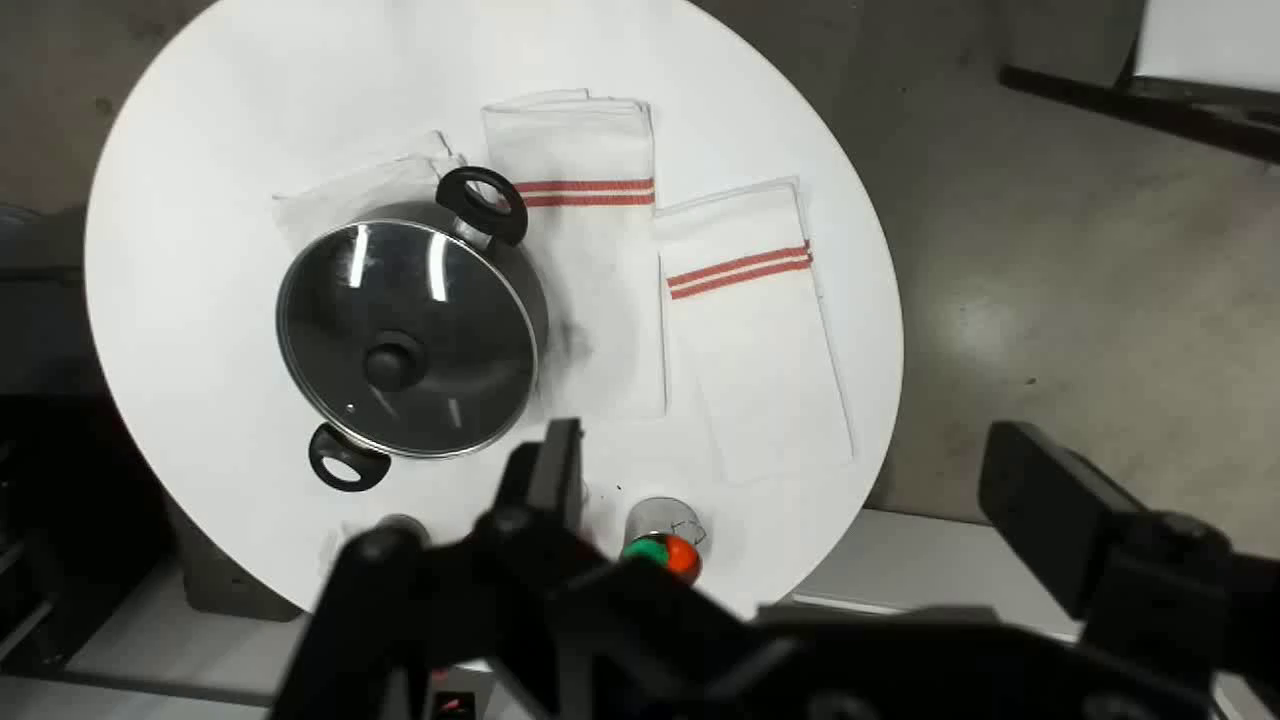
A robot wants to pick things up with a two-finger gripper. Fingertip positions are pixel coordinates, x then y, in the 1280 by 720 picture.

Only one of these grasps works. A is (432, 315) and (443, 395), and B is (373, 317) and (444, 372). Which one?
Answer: B

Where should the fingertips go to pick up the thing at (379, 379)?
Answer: [[370, 325], [434, 381]]

